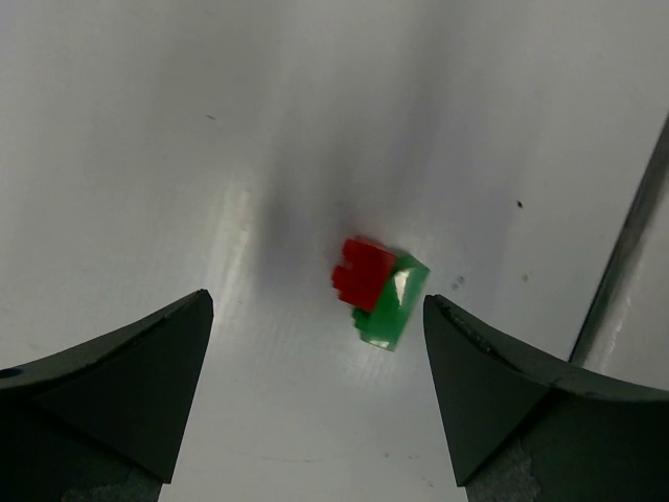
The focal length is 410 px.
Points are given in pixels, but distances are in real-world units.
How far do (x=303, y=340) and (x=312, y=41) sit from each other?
163 millimetres

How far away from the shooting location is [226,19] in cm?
20.6

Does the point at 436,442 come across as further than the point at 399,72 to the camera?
Yes

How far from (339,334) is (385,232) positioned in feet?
0.212

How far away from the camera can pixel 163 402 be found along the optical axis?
11.0 centimetres

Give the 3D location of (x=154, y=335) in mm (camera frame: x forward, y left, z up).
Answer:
(104, 45, -21)

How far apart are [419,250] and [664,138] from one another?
151 millimetres

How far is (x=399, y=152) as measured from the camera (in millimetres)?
222

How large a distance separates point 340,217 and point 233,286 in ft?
0.234

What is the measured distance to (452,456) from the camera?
119mm

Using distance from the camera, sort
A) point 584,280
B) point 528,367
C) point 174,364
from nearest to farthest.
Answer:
point 528,367, point 174,364, point 584,280

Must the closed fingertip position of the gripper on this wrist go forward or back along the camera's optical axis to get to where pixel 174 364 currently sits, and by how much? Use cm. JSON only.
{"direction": "back", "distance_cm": 3.2}

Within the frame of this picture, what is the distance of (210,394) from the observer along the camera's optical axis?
24.2cm

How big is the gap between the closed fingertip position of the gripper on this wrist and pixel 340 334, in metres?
0.095

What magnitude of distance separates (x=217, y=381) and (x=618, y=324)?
0.239 metres

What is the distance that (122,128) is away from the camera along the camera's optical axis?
0.213 m

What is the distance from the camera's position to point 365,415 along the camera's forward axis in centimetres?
25.0

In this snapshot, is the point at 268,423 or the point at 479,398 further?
the point at 268,423

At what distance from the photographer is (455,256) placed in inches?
9.24

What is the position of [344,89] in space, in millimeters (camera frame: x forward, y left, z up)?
(215, -6, 87)

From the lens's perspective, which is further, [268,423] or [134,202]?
[268,423]

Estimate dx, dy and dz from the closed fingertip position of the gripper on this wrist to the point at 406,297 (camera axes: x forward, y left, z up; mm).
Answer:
(57, -43, -4)

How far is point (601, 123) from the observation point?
22.5 cm

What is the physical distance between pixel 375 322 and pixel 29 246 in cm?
19.2

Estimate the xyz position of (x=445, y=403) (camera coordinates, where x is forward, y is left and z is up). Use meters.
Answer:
(0.124, -0.034, -0.045)

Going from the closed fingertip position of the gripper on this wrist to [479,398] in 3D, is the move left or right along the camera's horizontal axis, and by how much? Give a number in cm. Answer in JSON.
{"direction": "right", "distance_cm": 4.0}

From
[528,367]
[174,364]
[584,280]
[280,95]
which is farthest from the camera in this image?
[584,280]
